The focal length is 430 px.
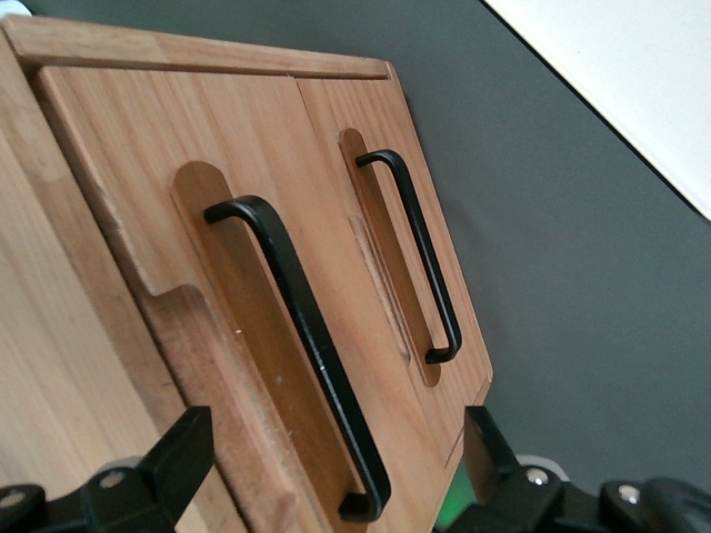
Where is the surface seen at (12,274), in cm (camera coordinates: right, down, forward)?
(-13.9, 0.3, 16.9)

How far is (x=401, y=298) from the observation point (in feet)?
1.07

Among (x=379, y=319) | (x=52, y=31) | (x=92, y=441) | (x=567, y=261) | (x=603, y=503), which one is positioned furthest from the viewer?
(x=567, y=261)

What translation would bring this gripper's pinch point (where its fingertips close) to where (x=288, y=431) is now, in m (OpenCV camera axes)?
(-0.024, 0.024, 0.047)

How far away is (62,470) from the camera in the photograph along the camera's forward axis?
0.22 m

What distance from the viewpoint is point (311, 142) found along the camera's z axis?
0.27 m

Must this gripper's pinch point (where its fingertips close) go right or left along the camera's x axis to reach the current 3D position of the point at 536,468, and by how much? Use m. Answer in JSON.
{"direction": "right", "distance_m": 0.051}

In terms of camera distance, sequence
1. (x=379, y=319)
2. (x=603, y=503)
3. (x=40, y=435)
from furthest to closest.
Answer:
(x=379, y=319) > (x=40, y=435) > (x=603, y=503)

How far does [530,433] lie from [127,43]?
496 millimetres

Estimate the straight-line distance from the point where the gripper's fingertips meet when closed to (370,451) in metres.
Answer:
0.06

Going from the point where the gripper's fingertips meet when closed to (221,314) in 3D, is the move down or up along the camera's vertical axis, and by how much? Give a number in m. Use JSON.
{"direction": "up", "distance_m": 0.032}

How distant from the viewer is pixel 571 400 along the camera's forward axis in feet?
1.42

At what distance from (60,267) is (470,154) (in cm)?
34.2

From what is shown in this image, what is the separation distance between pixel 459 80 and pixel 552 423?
1.187 feet

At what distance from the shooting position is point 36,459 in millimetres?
230

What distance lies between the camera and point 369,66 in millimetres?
368

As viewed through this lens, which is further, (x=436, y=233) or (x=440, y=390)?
(x=436, y=233)

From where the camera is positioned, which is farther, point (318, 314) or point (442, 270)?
point (442, 270)

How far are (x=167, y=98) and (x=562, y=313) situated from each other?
375 millimetres

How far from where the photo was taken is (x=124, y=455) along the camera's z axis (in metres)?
0.18

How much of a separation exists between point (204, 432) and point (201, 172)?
0.11 m

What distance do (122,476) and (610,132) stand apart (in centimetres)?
38.3

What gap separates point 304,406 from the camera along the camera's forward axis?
8.30 inches

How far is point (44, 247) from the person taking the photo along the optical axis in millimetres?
150

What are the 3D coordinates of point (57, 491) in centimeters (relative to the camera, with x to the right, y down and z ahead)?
(-16.2, 12.0, 22.6)

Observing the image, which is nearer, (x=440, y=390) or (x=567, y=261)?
(x=440, y=390)

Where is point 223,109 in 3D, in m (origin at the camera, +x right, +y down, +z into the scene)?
(-0.070, -0.080, 0.217)
